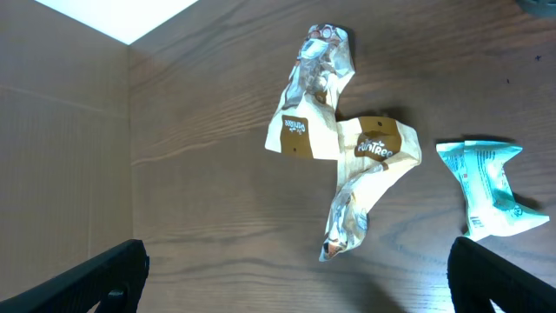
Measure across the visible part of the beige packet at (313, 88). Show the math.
Real size ≈ 21.9 cm
Opposite edges: (300, 155), (326, 24)
Size in pixels = √((326 - 300)² + (155 - 24)²) = 134 px
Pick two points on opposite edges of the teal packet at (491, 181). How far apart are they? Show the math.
Real size ≈ 11.1 cm
Opposite edges: (478, 140), (509, 234)
Size in pixels = √((509 - 478)² + (234 - 140)²) = 99 px
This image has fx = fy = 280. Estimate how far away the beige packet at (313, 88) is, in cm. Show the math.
Distance from the camera = focal length · real size / size in pixels = 280 · 21.9 / 134 = 45.8 cm
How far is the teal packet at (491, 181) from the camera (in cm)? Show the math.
Distance from the camera = focal length · real size / size in pixels = 280 · 11.1 / 99 = 31.4 cm
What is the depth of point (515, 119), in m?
0.342
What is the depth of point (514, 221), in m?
0.304
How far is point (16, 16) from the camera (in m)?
0.575
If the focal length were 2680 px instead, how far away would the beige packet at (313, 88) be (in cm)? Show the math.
Distance from the camera = focal length · real size / size in pixels = 2680 · 21.9 / 134 = 438.0 cm
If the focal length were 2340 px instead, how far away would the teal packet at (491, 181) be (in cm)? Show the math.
Distance from the camera = focal length · real size / size in pixels = 2340 · 11.1 / 99 = 262.4 cm
